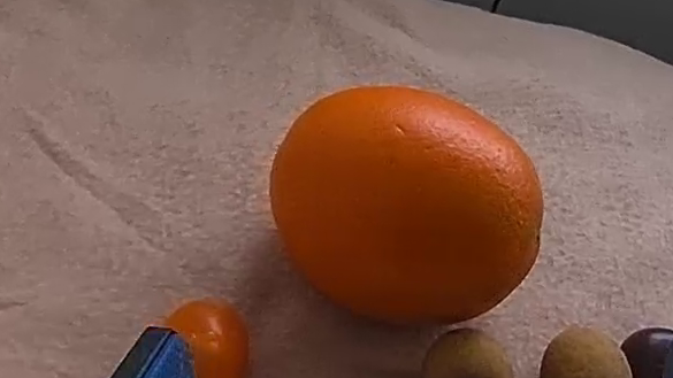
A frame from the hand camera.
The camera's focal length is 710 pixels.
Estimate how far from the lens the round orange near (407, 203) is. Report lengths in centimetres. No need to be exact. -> Around 17 centimetres
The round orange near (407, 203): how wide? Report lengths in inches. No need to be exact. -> Around 3 inches
